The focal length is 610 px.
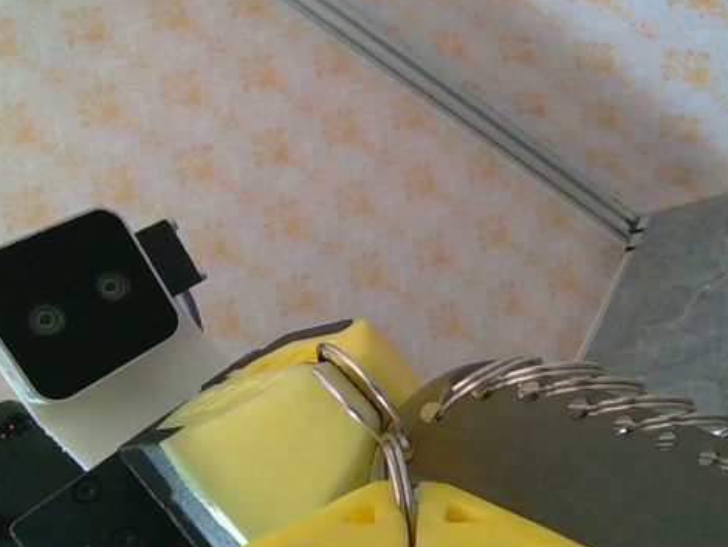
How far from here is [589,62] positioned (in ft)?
2.021

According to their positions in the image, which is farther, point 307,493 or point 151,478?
point 151,478

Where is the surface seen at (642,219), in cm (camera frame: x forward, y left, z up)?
(79.8, -38.0, 7.4)

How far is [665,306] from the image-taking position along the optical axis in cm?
64.4

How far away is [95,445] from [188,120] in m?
0.636

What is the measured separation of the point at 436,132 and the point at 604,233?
0.938 ft

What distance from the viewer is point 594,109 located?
0.680 meters

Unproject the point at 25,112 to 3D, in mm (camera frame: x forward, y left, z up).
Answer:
(710, 376, 179)

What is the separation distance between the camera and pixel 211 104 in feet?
2.470

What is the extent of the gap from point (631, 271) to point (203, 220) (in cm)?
53.4

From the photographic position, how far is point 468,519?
0.078 m

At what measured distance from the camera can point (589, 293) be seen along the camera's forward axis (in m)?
0.839

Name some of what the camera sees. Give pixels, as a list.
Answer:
- keyring (398, 462)
- silvery chain (643, 412)

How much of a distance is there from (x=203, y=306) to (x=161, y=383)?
57.8 cm

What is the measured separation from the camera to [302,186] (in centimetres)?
77.0

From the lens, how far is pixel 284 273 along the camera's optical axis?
0.758 m

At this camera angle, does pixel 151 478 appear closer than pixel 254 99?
Yes
